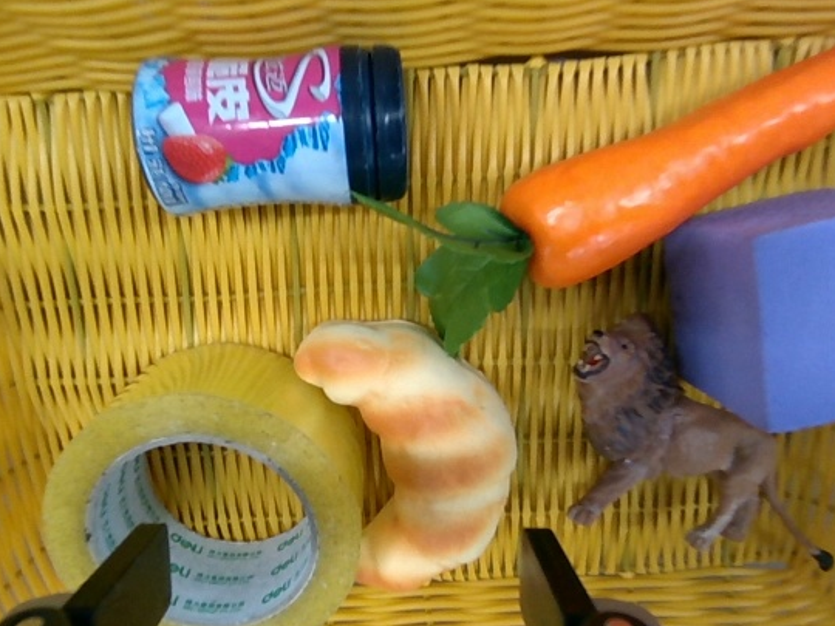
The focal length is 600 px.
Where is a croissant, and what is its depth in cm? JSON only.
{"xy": [443, 425], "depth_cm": 20.8}
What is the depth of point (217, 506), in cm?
26.1
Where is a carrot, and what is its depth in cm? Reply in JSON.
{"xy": [591, 209], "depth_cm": 18.8}
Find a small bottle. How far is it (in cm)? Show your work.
Position in the image: (299, 127)
Opposite edges: (135, 138), (405, 120)
Size in pixels = sqrt((405 - 135)**2 + (138 - 120)**2) = 271 px
Physical size ~ 7.7 cm
Depth = focal length * physical size / size in pixels = 600 * 7.7 / 271 = 17.0 cm
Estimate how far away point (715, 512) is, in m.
0.231
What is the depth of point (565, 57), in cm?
20.7
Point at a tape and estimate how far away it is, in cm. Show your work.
Position in the image: (248, 600)
Opposite edges: (106, 410), (335, 608)
Size in pixels = sqrt((335 - 106)**2 + (608 - 410)**2) = 303 px
Physical size ~ 10.7 cm
Depth = focal length * physical size / size in pixels = 600 * 10.7 / 303 = 21.2 cm
